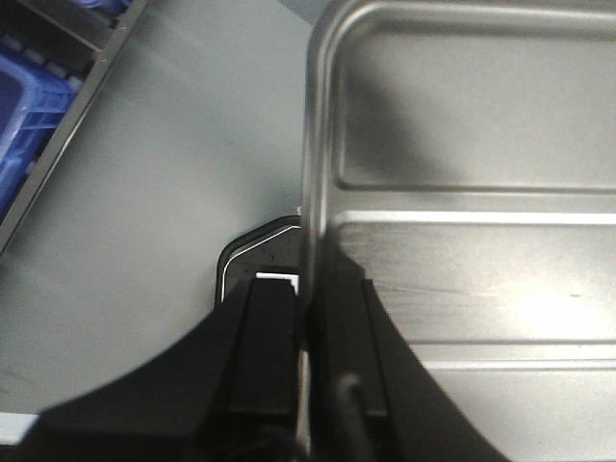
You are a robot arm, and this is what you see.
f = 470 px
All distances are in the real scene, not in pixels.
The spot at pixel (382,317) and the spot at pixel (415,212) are 0.04 meters apart.
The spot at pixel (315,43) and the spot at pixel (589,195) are 0.09 meters apart.
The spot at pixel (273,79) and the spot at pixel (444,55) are 0.92 meters apart.
